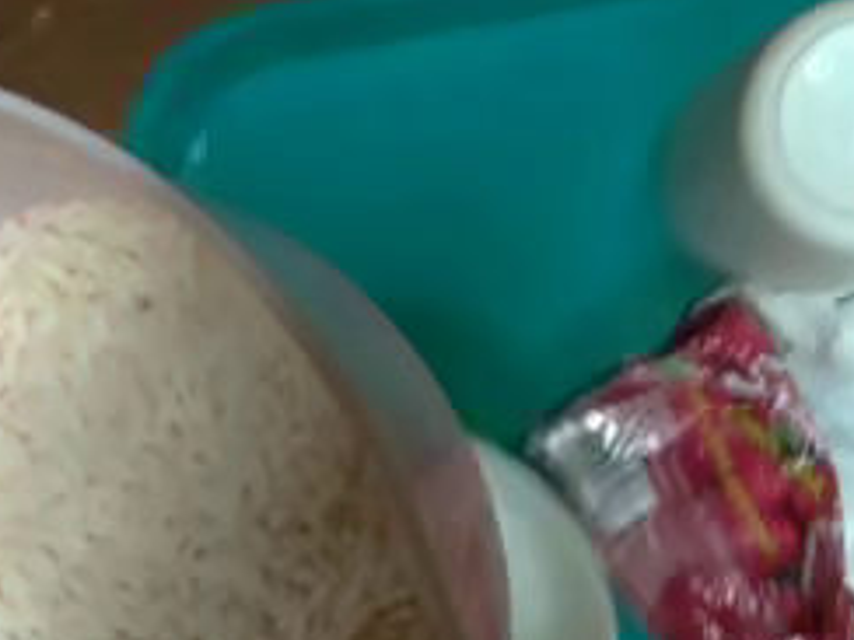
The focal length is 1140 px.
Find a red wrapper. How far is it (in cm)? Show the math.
Location: (684, 459)
Opposite edges: (647, 624), (837, 512)
Size in the image = sqrt((837 - 647)^2 + (624 - 512)^2) = 221 px
Actual size ≈ 6.0 cm
Depth = focal length * actual size / size in the image = 1140 * 6.0 / 221 = 31.0 cm
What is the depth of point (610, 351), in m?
0.329
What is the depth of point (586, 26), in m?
0.327
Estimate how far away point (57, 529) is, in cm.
14.3
